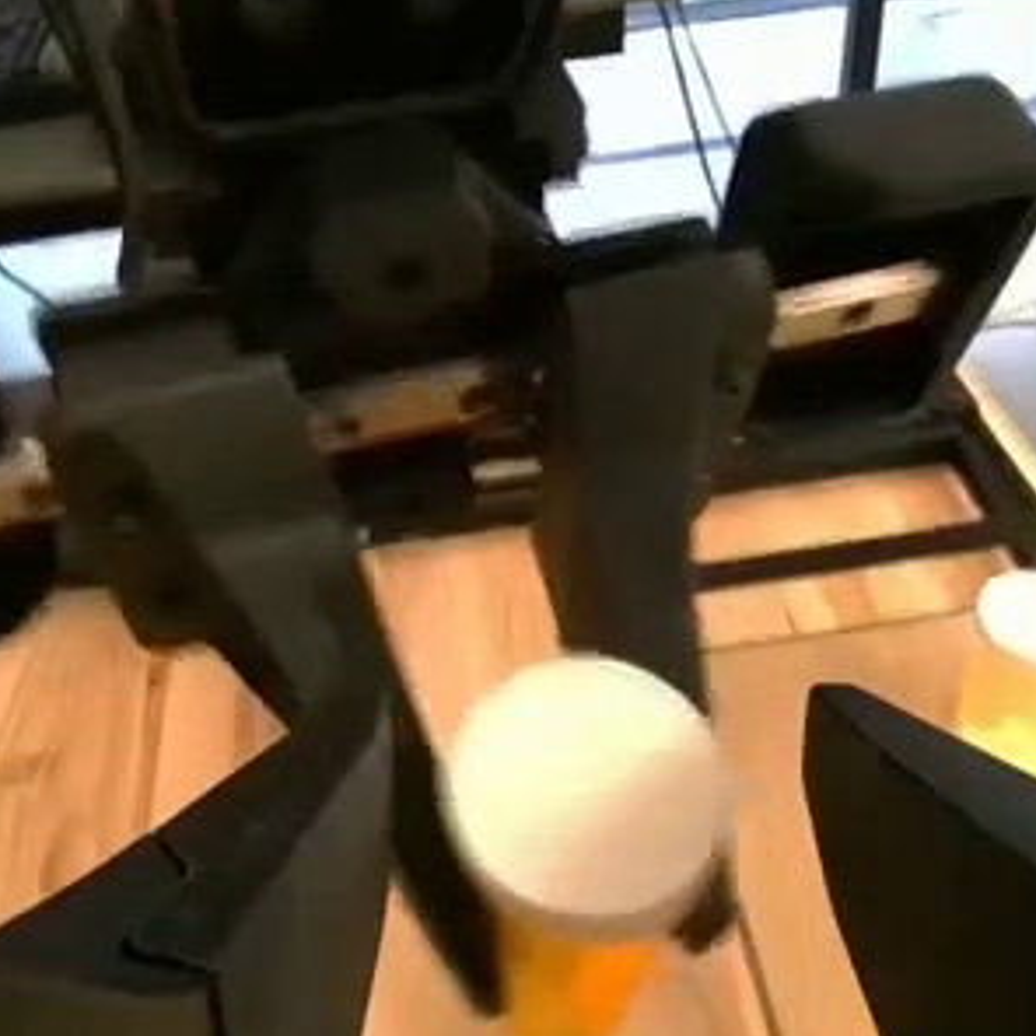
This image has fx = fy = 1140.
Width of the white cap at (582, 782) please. Maybe 1.0 inches.
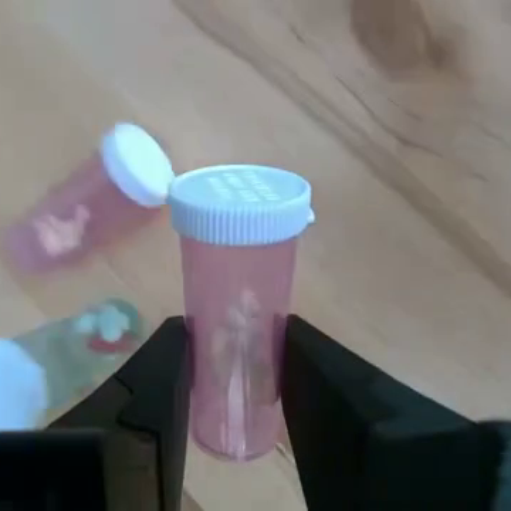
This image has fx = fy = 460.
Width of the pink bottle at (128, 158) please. Maybe 1.2 inches.
